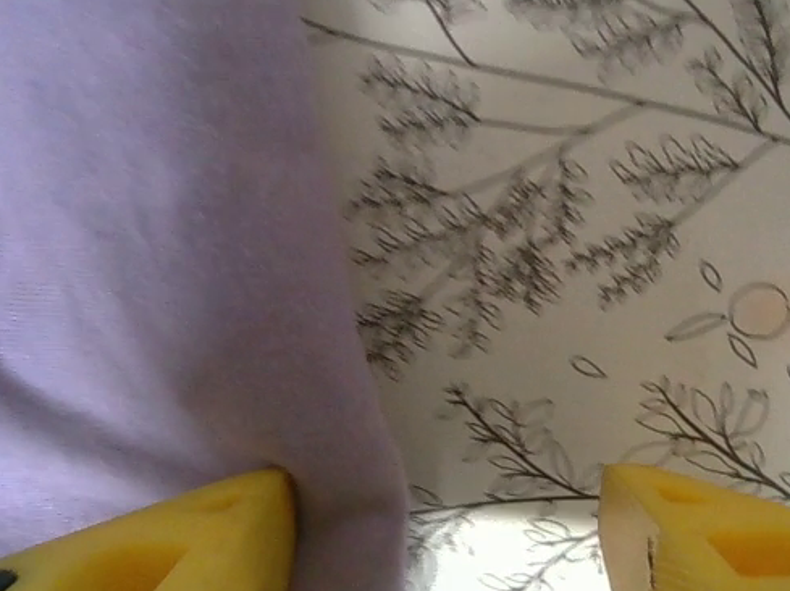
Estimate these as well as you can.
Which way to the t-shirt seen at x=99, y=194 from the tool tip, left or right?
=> left
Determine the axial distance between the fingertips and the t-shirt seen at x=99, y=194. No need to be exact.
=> 2 centimetres
